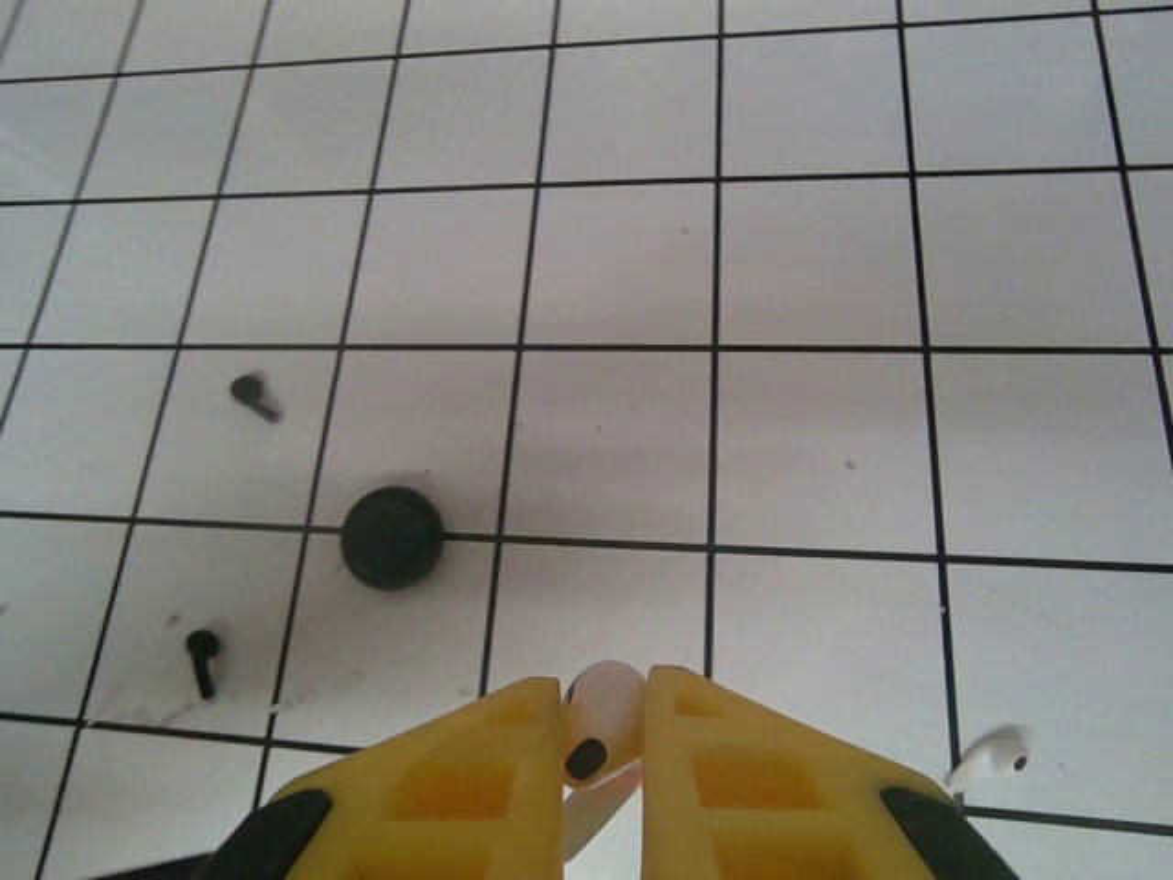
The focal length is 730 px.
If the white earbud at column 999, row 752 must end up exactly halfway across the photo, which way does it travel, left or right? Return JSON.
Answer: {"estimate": "left"}
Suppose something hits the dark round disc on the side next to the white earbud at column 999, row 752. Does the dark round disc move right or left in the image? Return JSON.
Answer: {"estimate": "left"}
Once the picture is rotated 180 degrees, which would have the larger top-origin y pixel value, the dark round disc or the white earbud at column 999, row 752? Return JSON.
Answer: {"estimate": "the dark round disc"}
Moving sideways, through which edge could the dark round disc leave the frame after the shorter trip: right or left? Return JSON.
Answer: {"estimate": "left"}
